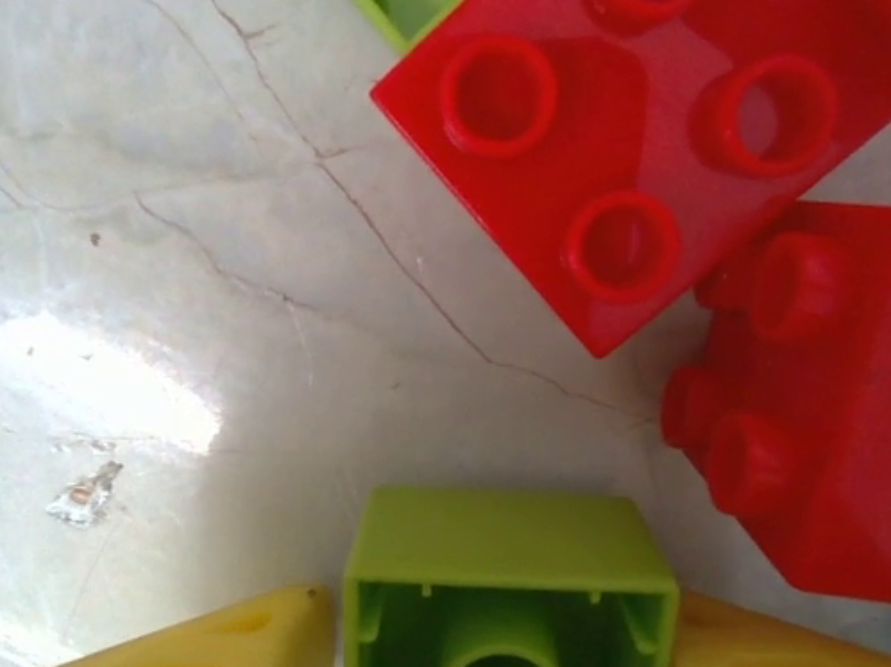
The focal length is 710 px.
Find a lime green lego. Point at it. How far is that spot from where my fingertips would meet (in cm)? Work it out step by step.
Where the fingertips would meet: pixel (475, 621), depth: about 9.3 cm
Lime green lego: pixel (510, 614), depth: about 7.8 cm
Ahead = object depth - fingertip depth = 7.8 - 9.3 = -1.5 cm
Right of the fingertips: about 0.4 cm
Down from the fingertips: about -0.6 cm
Distance = sqrt(ahead^2 + right^2 + down^2) = sqrt((-1.5)^2 + 0.4^2 + (-0.6)^2) = 1.7 cm
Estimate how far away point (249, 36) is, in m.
0.076
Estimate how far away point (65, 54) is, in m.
0.076
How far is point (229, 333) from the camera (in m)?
0.084
